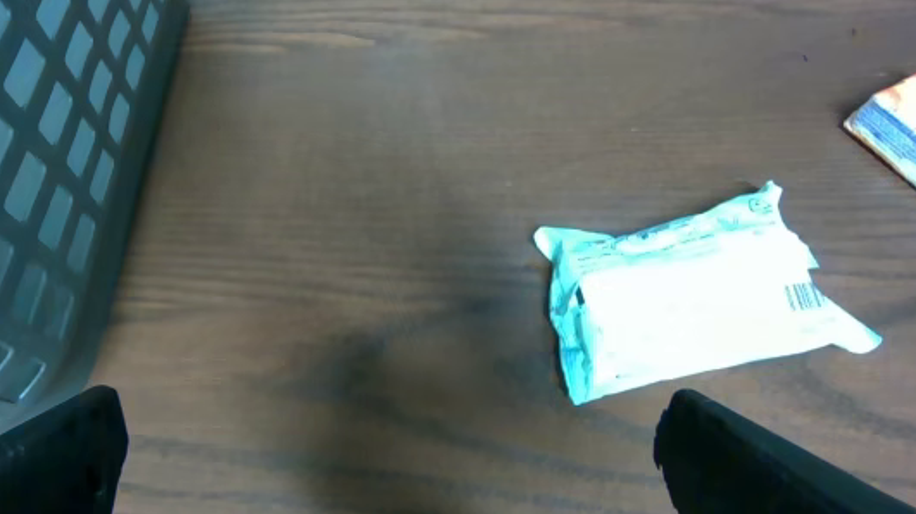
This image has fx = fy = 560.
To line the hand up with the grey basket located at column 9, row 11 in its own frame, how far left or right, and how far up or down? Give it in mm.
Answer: Shift 135 mm left and 52 mm up.
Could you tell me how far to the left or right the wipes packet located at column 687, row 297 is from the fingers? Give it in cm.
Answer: 12.8 cm right.
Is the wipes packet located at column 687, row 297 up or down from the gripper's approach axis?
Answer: Move the gripper down.
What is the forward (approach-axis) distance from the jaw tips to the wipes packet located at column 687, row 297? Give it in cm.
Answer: Around 12.9 cm forward.
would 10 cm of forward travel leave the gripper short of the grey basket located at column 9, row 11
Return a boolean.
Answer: true
